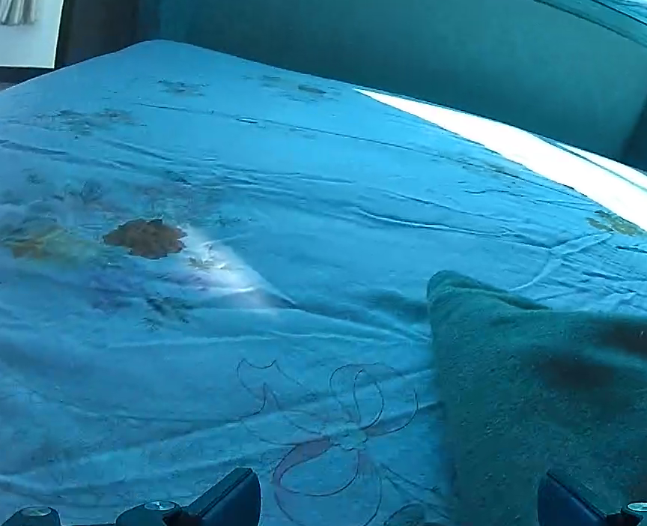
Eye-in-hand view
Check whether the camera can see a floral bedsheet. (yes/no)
yes
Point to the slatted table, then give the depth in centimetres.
can't see any slatted table
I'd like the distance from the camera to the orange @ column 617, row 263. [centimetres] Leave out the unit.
not in frame
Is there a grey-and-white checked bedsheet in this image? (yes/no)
no
